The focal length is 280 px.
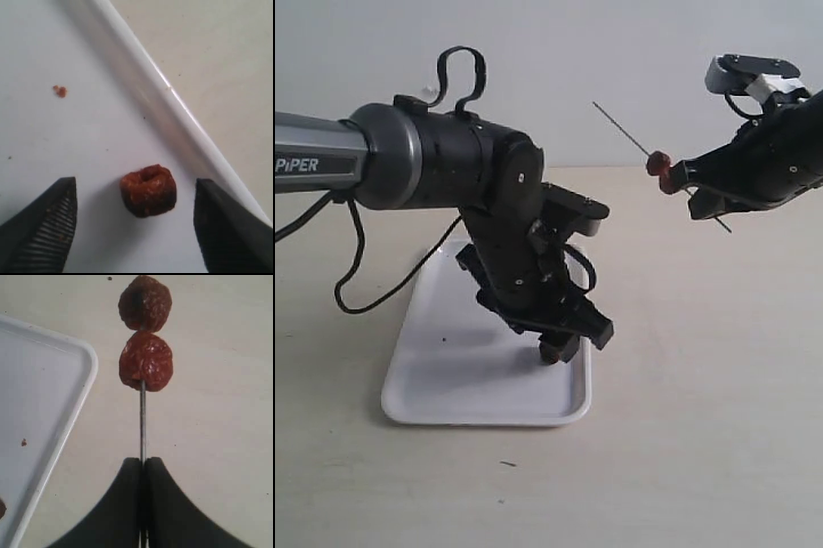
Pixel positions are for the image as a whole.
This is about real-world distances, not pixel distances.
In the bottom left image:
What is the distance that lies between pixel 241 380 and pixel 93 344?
14.6 centimetres

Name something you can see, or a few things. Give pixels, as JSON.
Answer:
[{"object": "metal skewer", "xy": [142, 423]}]

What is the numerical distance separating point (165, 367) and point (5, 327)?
267 millimetres

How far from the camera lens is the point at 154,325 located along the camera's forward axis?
114 mm

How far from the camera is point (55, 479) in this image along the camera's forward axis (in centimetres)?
26.0

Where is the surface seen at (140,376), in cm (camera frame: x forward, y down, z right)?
(11.0, -1.4, 0.2)

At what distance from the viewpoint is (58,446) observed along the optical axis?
0.848ft

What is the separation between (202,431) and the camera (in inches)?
9.25

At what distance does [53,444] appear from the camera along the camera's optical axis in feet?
0.871

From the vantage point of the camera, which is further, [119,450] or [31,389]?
[31,389]

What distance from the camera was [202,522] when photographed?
72 mm

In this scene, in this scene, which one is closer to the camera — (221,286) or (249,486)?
(249,486)

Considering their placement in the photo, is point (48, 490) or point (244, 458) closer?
point (244, 458)

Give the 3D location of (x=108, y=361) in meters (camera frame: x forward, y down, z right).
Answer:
(0.274, -0.049, -0.028)

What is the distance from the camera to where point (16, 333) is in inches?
12.17

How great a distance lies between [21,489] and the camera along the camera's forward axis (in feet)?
0.871

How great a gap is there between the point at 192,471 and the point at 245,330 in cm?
13.1

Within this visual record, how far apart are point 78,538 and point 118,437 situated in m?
0.188
